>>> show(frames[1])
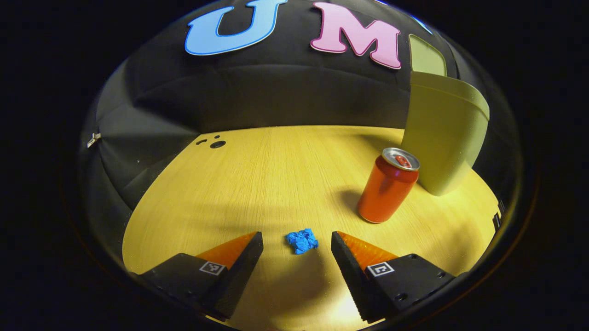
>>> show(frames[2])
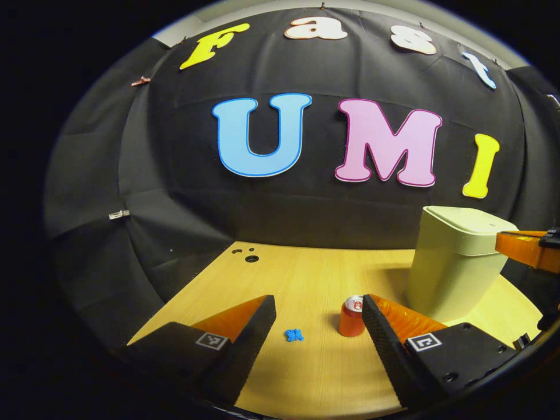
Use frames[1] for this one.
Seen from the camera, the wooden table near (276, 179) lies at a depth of 28.8 centimetres.
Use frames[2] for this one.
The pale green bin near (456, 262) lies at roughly 20.0 centimetres from the camera.
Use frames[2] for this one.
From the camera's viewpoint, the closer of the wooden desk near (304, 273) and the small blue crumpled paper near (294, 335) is the small blue crumpled paper.
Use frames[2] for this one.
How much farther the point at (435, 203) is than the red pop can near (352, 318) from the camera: 23.3 centimetres.
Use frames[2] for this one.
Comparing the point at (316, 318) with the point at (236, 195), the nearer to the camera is the point at (316, 318).
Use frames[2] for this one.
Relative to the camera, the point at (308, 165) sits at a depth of 57.4 centimetres.
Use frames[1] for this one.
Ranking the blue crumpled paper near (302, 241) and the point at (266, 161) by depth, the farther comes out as the point at (266, 161).
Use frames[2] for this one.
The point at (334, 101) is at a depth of 47.3 centimetres.
